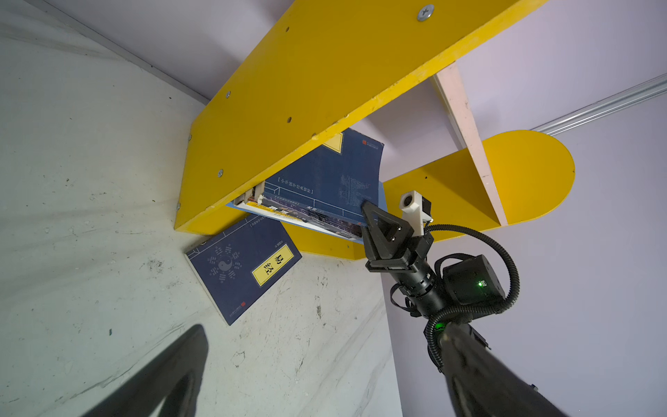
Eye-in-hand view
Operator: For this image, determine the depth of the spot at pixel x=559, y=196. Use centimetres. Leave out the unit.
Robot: 45.9
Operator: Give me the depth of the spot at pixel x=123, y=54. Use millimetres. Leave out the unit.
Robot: 391
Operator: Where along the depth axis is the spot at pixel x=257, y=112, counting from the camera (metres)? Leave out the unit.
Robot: 0.278
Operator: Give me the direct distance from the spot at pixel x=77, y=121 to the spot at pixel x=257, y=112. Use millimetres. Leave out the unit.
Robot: 258
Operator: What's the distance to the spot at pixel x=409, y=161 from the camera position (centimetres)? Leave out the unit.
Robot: 80.4
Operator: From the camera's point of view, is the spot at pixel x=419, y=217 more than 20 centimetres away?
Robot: yes
